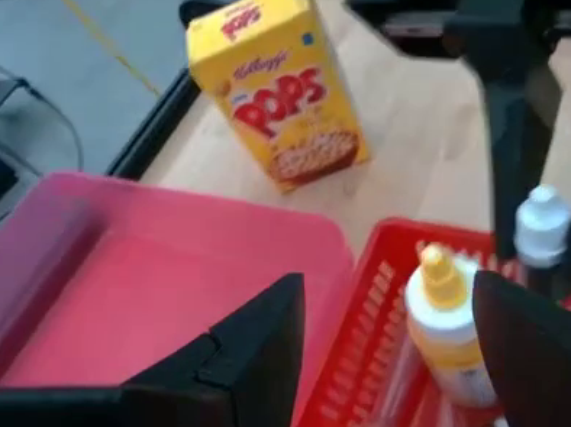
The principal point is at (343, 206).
<question>What are the camera-frame x, y, z coordinates of the small bottle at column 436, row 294, in mm? The axes are x right, y down, z forward.</question>
<answer>(29, 28, 146)</answer>
